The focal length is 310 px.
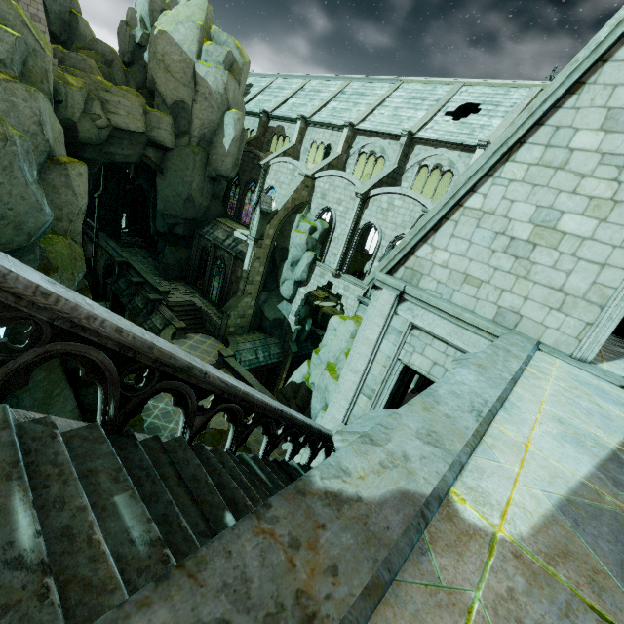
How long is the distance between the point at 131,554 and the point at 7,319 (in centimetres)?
183

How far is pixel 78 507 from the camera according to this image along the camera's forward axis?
208cm

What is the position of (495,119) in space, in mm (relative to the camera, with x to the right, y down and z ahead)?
(13235, -13867, 22469)

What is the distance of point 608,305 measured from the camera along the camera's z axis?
17.4 ft

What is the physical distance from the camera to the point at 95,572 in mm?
1800

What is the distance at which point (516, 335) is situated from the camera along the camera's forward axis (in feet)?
19.1

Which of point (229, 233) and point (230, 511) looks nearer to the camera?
point (230, 511)

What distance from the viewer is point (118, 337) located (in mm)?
2639

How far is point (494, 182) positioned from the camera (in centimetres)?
630

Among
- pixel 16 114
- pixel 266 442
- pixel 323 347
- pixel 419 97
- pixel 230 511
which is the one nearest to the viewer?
pixel 230 511

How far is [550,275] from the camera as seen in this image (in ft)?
19.1

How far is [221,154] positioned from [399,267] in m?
26.2

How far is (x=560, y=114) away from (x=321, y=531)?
7.58 m

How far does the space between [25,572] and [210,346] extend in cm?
2625

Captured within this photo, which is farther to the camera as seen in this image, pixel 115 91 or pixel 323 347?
pixel 115 91

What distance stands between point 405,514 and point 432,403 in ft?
3.97

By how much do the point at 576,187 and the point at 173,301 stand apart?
29156mm

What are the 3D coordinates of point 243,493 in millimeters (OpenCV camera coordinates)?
(-822, 2175, 3732)

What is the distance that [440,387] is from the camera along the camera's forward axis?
2.86 metres

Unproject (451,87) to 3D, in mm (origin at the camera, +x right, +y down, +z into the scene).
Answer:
(11778, -18919, 26266)

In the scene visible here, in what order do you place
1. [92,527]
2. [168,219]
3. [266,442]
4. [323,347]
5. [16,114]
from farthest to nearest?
[168,219] > [323,347] > [16,114] > [266,442] > [92,527]

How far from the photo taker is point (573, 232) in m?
5.57

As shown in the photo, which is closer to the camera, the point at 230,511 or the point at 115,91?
the point at 230,511
